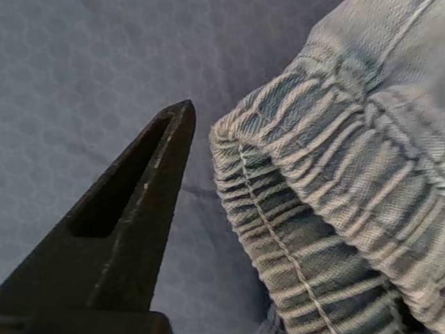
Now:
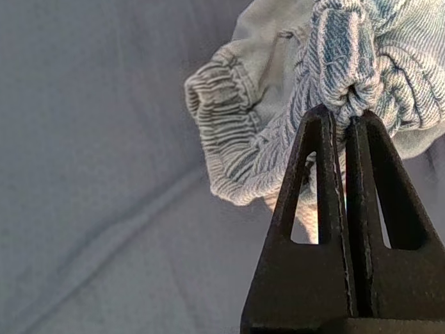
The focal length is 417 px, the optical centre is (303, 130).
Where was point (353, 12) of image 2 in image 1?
moved
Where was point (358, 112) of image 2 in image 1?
moved
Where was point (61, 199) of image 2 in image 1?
out of view
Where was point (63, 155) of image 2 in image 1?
out of view
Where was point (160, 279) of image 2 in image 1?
out of view
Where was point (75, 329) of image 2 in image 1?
out of view
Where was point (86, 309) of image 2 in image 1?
out of view
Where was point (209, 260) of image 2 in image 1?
out of view
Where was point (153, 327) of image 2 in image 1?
out of view
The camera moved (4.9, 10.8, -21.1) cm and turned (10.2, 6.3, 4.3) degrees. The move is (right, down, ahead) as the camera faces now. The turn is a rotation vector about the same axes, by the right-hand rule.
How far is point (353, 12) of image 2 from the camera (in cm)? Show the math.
Same point in image 1: it moved, so can't triangulate
Estimated depth ~ 13.4 cm
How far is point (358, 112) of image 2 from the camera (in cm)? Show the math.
Same point in image 1: it moved, so can't triangulate
Estimated depth ~ 12.6 cm
